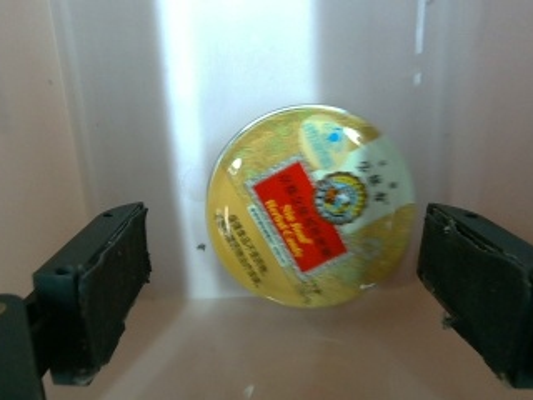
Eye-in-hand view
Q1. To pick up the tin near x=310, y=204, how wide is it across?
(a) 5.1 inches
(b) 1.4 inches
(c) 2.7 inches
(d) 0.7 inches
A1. c

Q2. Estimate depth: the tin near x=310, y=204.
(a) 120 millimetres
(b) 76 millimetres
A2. a

